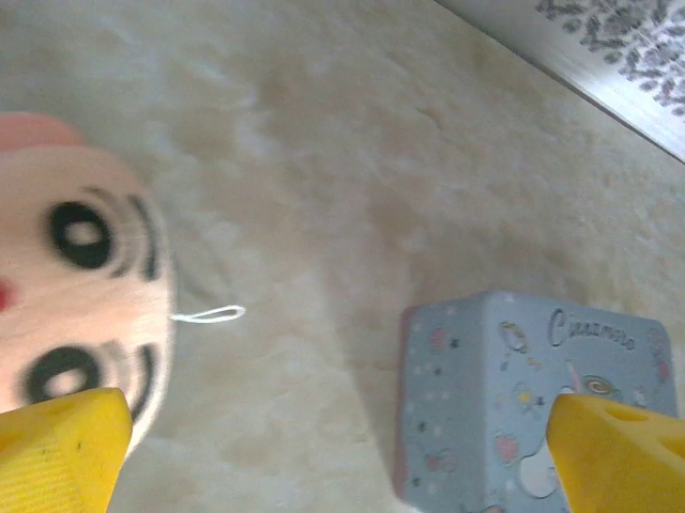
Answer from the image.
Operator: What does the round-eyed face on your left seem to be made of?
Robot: Soft plush fabric
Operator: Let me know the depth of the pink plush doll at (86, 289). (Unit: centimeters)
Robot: 12.4 centimeters
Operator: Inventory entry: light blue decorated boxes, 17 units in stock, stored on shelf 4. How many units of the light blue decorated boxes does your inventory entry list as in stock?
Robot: The entry lists 17 units in stock.
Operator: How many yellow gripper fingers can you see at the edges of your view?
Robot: Two
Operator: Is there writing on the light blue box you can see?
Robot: Yes, there is
